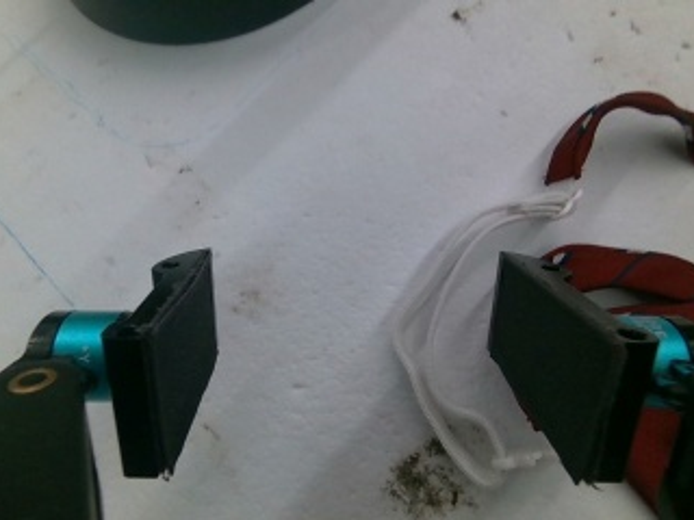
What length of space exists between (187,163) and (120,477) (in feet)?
0.346

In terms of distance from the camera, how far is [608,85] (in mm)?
164

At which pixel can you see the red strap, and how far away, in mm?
(656, 276), 135 mm

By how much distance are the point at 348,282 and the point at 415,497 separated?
6.4 centimetres

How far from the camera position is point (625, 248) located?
14.8cm

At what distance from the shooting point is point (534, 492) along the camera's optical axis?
0.426 ft

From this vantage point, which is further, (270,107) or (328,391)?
(270,107)

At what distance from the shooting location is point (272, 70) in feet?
0.580

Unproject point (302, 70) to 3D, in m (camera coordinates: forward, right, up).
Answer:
(0.176, -0.017, 0.071)

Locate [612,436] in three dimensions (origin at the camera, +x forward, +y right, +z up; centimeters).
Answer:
(7.3, 3.9, -2.6)

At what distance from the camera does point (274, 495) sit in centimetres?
13.3

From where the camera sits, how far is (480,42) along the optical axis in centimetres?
17.3

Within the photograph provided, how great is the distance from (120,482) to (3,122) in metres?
0.151

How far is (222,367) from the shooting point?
145mm

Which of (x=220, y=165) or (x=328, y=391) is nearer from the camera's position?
(x=328, y=391)

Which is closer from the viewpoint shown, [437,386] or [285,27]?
[437,386]

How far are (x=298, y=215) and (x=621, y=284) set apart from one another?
0.319 ft

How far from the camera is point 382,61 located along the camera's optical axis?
0.571 ft
